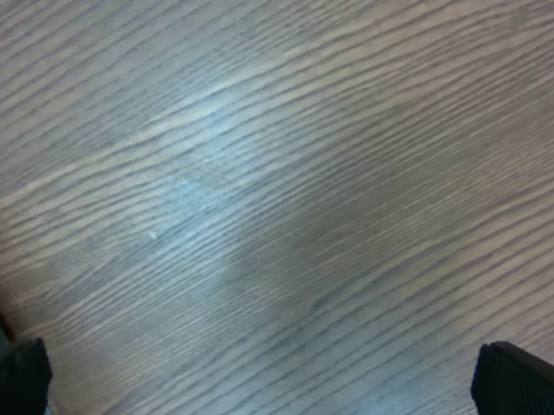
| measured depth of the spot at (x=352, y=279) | 0.328 meters |
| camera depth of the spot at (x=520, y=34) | 0.325 meters |
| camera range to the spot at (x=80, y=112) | 0.315 meters |
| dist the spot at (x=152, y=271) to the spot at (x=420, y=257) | 0.189 meters |
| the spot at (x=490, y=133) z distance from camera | 0.328 meters |
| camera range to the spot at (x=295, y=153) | 0.322 meters |
